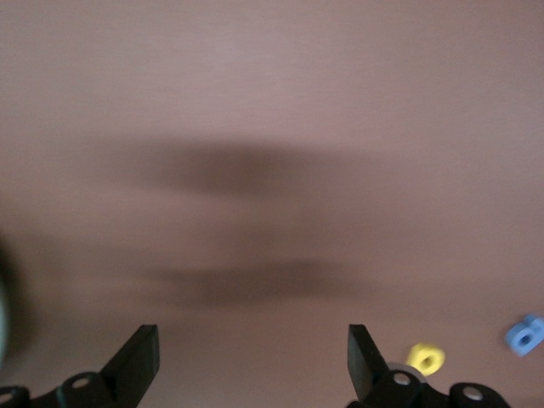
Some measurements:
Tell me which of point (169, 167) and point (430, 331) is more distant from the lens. point (430, 331)
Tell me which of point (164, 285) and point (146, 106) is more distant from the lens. point (164, 285)
